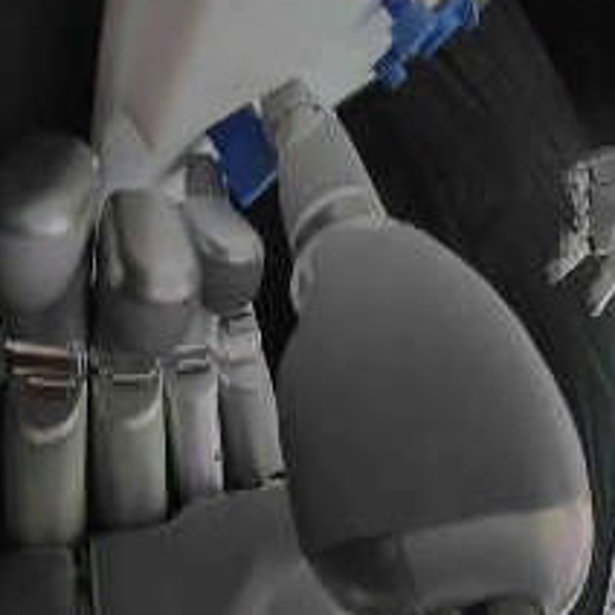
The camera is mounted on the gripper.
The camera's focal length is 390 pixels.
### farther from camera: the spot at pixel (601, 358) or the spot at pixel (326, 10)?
Of the spot at pixel (601, 358) and the spot at pixel (326, 10), the more remote from the camera is the spot at pixel (601, 358).

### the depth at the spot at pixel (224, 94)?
Relative to the camera, the spot at pixel (224, 94) sits at a depth of 0.07m.

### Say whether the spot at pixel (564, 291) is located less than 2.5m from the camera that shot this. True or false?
true

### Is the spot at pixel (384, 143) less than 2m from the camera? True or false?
true

